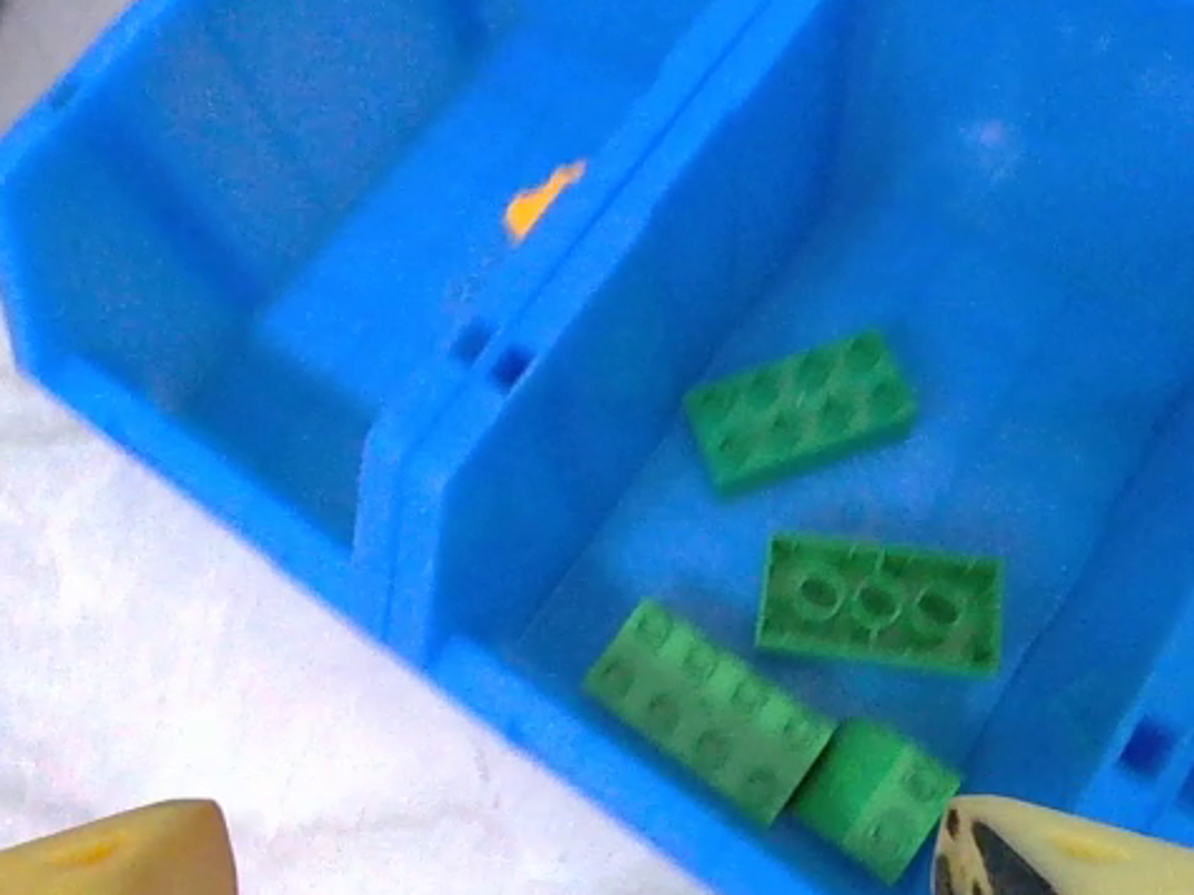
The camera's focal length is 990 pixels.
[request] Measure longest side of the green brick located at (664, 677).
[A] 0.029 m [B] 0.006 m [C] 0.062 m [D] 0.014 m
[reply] [C] 0.062 m
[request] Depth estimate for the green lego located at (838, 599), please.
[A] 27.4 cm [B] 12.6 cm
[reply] [A] 27.4 cm
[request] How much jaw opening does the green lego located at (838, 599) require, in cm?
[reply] 3.2 cm
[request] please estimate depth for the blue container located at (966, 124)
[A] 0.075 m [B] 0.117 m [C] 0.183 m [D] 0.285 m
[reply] [D] 0.285 m
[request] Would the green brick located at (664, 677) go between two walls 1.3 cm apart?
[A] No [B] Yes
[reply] [A] No
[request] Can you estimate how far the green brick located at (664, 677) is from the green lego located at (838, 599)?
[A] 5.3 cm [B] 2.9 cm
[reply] [A] 5.3 cm
